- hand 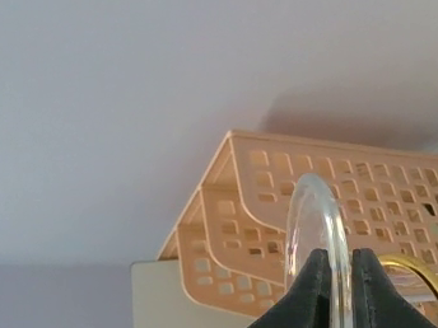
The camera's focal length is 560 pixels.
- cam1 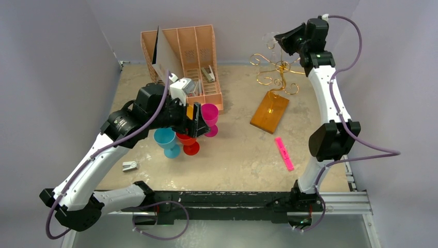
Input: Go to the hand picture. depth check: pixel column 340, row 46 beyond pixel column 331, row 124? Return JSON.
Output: {"value": false}
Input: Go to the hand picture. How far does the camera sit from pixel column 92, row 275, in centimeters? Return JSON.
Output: {"value_cm": 92.3}
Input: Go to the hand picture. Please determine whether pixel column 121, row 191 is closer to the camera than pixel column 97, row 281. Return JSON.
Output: {"value": true}
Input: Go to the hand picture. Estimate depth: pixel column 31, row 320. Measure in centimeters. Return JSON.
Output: {"value_cm": 86.7}
